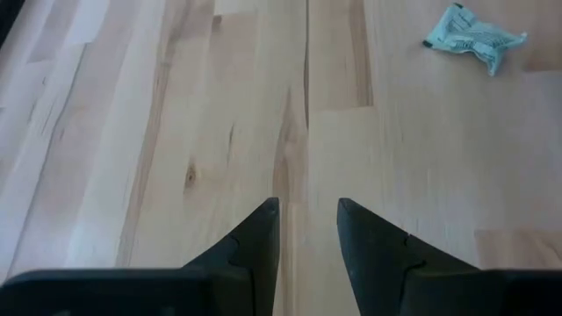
- How far does the hand need to go straight ahead to be even with the pale green paper sachet?
Options: 15 cm | 7 cm | 10 cm | 22 cm
- 10 cm
- What two moves in the plane at right angles to the fingers would put the TCP in line with the pale green paper sachet?
Options: right: 10 cm, up: 7 cm | left: 10 cm, up: 7 cm | left: 10 cm, down: 7 cm | right: 10 cm, down: 7 cm
- right: 10 cm, up: 7 cm
